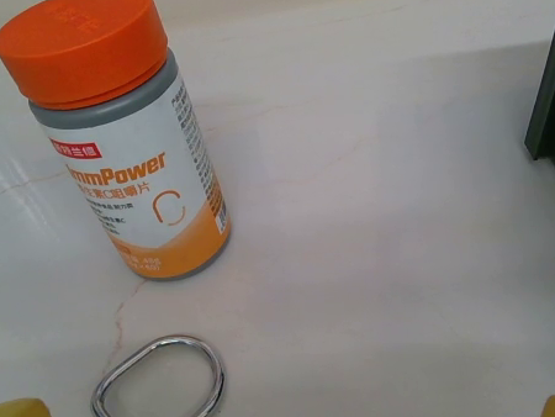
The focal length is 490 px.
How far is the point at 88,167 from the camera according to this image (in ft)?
0.55

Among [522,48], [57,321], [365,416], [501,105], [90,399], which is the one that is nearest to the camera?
[365,416]

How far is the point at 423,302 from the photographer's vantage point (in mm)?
186

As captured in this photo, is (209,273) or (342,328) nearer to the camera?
(342,328)

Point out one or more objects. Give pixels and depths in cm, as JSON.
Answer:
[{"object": "orange-capped bottle", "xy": [119, 131], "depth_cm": 15.9}]

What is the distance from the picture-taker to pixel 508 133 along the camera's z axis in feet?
0.82

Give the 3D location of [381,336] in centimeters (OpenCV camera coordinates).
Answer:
(3.9, 4.8, 17.9)

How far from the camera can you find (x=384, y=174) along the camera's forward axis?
0.24 metres

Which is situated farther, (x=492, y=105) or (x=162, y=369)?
(x=492, y=105)

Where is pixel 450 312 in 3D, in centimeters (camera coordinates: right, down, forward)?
(6.6, 4.0, 18.1)

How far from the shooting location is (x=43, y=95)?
0.494 ft

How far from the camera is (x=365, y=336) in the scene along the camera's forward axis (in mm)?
180

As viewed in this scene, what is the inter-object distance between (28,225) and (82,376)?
110 mm

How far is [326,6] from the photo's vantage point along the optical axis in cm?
40.7

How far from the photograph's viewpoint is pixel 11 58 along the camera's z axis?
145 mm

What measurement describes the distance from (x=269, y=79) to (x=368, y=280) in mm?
182

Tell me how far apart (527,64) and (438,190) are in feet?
0.41

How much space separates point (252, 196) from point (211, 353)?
0.09 metres
